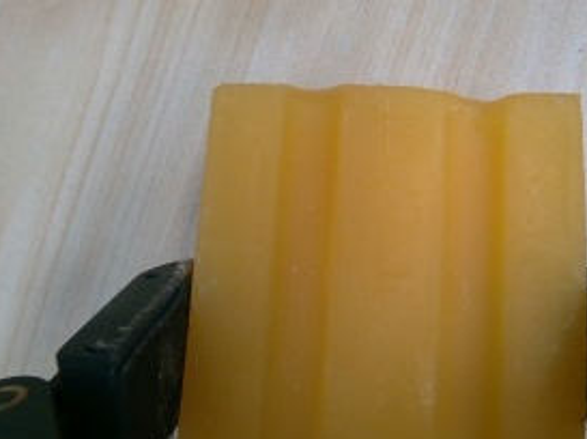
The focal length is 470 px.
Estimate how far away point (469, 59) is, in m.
0.120
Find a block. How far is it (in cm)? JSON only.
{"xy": [390, 313], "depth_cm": 7.2}
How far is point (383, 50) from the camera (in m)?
0.122
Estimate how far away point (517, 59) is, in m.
0.120
